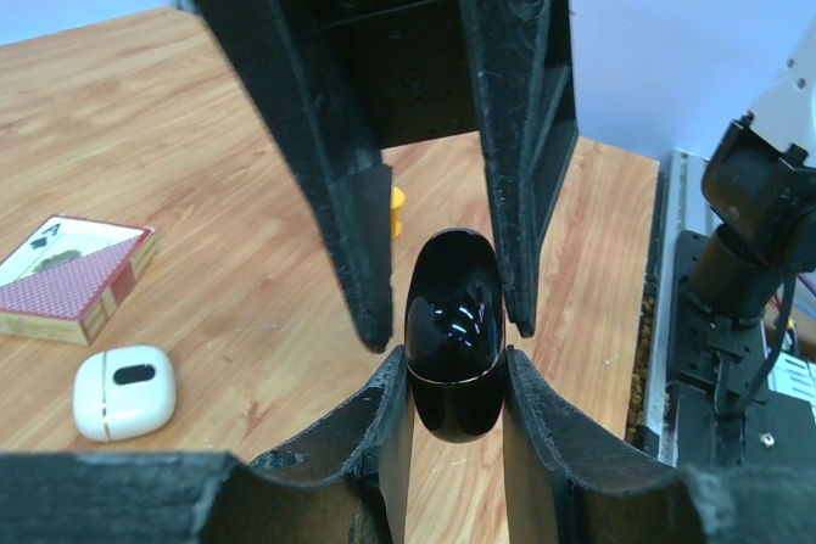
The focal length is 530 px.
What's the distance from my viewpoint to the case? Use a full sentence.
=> Looking through the camera, the case is about 0.117 m away.
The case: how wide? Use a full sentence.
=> The case is approximately 0.022 m in width.
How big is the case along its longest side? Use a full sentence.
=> The span of the case along its longest direction is 0.055 m.
